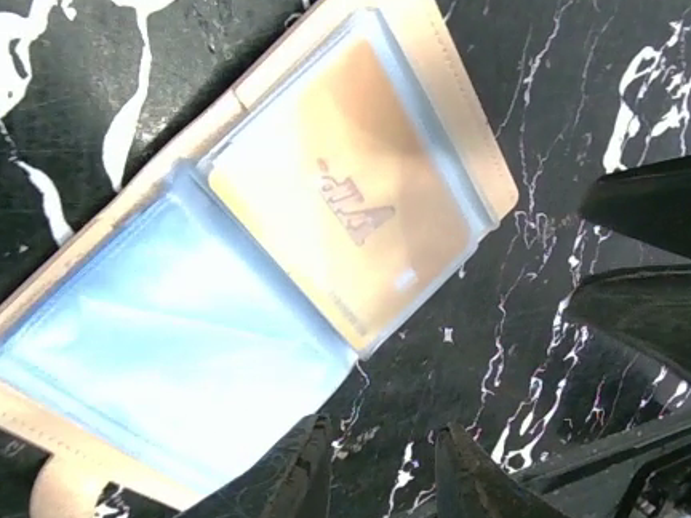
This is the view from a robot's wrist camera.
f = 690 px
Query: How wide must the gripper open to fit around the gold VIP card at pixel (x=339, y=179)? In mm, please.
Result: about 64 mm
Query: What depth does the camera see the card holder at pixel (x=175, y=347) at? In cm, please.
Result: about 19.6 cm
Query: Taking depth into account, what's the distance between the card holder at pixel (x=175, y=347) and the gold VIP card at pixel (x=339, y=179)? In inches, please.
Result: about 2.6 in
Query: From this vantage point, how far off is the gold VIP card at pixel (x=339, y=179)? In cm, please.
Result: about 19.5 cm
